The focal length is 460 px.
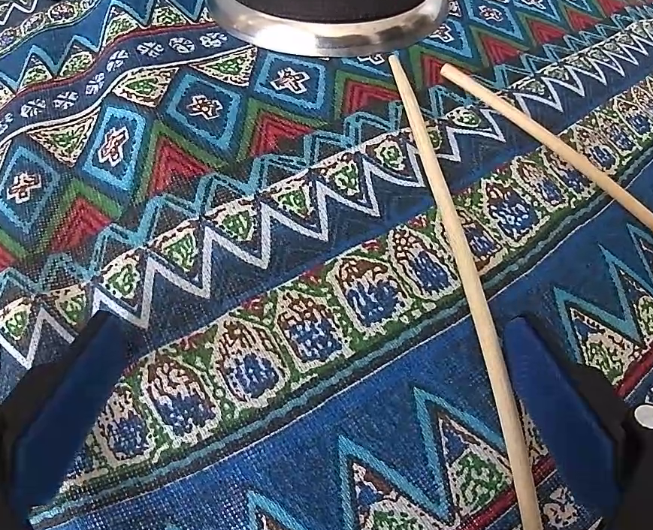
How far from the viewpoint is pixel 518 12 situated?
19.3 cm

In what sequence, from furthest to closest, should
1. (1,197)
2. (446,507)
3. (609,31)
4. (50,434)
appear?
(609,31) → (1,197) → (446,507) → (50,434)

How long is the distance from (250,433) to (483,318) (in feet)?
0.22

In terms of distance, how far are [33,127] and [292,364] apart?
0.14 meters

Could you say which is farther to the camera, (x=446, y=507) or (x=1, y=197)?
(x=1, y=197)

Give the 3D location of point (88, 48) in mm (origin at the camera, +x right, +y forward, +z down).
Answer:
(-109, 173, -95)

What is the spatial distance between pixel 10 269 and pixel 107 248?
36mm

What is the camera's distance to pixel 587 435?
0.07m

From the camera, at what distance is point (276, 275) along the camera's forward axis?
12.7 centimetres

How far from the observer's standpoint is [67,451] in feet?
0.25

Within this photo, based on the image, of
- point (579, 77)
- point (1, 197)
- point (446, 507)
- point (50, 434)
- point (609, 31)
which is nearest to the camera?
point (50, 434)

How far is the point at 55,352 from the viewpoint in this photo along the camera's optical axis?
11.3cm

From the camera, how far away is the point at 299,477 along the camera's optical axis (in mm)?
103

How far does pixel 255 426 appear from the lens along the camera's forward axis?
10.8 centimetres

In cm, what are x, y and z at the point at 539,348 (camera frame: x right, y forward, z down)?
(4.8, 9.7, 2.0)

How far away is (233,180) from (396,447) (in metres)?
0.09

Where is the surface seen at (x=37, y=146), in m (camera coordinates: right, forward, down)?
(-0.109, 0.145, -0.041)

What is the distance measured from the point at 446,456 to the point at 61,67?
0.21 m

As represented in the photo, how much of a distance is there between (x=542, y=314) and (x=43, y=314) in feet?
0.47

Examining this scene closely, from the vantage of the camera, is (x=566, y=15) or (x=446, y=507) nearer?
(x=446, y=507)

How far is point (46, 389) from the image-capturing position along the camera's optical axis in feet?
0.26

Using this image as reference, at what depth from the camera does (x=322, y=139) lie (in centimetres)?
15.0

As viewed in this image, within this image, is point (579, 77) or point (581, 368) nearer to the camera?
point (581, 368)
